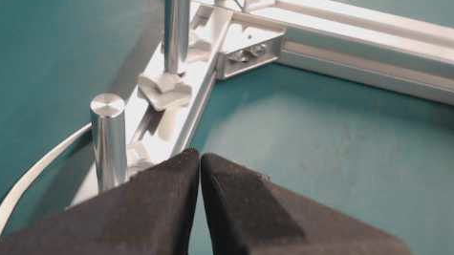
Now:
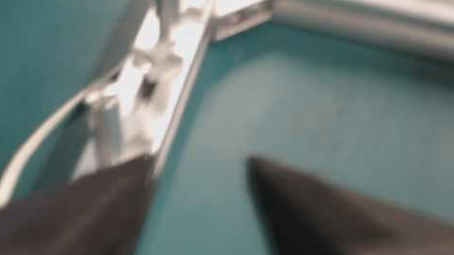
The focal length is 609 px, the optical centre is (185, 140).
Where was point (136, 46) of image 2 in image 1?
[144, 75]
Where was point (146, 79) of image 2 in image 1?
[152, 107]
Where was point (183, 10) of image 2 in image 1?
[191, 44]
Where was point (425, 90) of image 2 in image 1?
[437, 133]
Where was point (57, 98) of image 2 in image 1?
[60, 130]
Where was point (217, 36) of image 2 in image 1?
[224, 73]
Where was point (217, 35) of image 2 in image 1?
[224, 72]
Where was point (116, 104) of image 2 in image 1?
[122, 117]
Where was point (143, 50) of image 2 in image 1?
[151, 78]
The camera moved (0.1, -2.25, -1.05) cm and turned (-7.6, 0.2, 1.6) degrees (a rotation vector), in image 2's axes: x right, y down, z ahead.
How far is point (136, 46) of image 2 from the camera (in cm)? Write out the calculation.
In image 1: (144, 75)
Lens distortion: small
Without the rotation = (144, 75) rotated by (7.6, -0.2, -1.6) degrees = (138, -7)
Parallax in y = -7 - 46 = -53 px
Pixels from centre = -7 - 140 = -147 px
Depth = (focal length * move down - pixels from centre * move ahead) / parallax = (609 * (-2.25) - (-147) * (-1.05)) / (-53) = (-1370.25 - 154.35) / (-53) = -1524.6 / (-53) = 28.8 cm
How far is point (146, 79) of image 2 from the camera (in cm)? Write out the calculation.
In image 1: (152, 107)
Lens distortion: small
Without the rotation = (152, 107) rotated by (7.6, -0.2, -1.6) degrees = (147, 26)
Parallax in y = 26 - 79 = -53 px
Pixels from centre = 26 - 140 = -114 px
Depth = (focal length * move down - pixels from centre * move ahead) / parallax = (609 * (-2.25) - (-114) * (-1.05)) / (-53) = (-1370.25 - 119.7) / (-53) = -1489.95 / (-53) = 28.1 cm
